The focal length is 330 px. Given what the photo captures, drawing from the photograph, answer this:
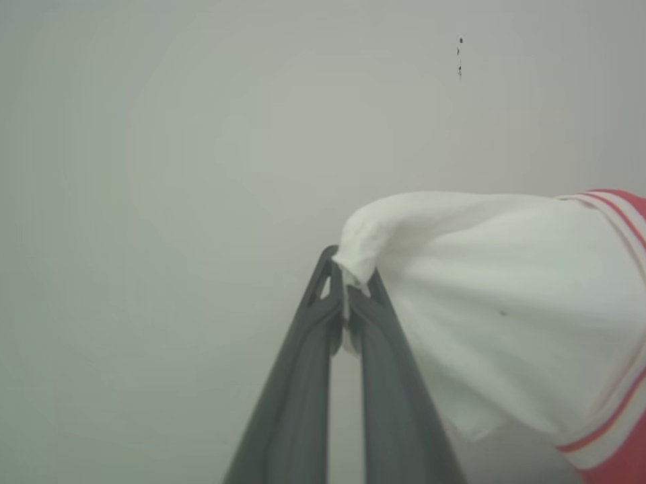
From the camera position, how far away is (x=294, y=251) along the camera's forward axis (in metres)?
0.380

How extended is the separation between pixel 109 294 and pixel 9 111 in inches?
9.56

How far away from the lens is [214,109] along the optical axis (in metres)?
0.390

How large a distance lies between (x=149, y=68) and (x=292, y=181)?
0.681 feet

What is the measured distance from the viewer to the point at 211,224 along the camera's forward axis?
1.244ft

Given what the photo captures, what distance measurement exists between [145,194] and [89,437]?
35.0 cm

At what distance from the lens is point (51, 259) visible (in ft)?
1.314

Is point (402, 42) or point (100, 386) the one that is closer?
point (402, 42)

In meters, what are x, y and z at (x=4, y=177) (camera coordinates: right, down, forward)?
(-0.363, -0.074, 0.390)

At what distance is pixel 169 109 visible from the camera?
388mm

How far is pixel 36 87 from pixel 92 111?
7.3 centimetres

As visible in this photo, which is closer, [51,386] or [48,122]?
[48,122]

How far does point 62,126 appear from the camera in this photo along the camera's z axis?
0.385m

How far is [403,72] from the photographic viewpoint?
0.391 m

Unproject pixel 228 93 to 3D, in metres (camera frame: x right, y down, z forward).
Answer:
(-0.111, -0.175, 0.390)

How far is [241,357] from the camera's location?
16.40 inches

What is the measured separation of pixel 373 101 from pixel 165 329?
375 millimetres

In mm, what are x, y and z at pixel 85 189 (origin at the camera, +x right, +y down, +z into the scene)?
(-260, -58, 377)

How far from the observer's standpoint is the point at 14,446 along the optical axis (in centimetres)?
48.0

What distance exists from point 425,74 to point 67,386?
60.5 centimetres
